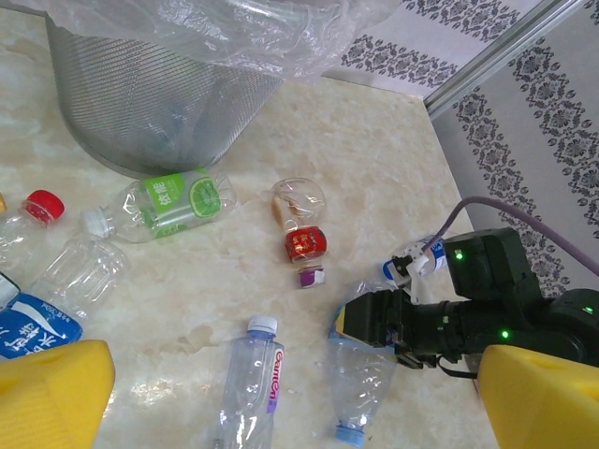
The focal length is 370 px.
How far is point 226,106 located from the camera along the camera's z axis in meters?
0.35

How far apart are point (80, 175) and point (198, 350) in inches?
9.29

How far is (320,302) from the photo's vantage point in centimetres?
50.2

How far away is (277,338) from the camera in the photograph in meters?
0.45

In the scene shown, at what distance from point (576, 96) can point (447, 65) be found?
235mm

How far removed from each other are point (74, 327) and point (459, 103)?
0.83 metres

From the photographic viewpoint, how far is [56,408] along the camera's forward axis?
7.3cm

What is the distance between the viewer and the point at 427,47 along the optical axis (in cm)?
68.2

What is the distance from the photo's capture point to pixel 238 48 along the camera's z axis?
251 millimetres

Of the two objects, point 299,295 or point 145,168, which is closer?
point 145,168

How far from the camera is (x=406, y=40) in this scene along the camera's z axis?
0.66m

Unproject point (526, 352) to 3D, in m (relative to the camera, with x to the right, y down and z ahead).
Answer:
(0.055, 0.030, 0.087)

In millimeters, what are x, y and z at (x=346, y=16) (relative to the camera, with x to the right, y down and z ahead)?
(39, -154, 266)

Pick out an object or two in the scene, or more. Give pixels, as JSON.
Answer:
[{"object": "clear bottle", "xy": [360, 383]}]

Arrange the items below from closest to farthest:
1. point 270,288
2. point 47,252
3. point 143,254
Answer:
1. point 47,252
2. point 143,254
3. point 270,288

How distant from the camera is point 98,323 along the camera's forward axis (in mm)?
365

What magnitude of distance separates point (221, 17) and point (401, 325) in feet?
1.11

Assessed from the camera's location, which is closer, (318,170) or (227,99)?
(227,99)
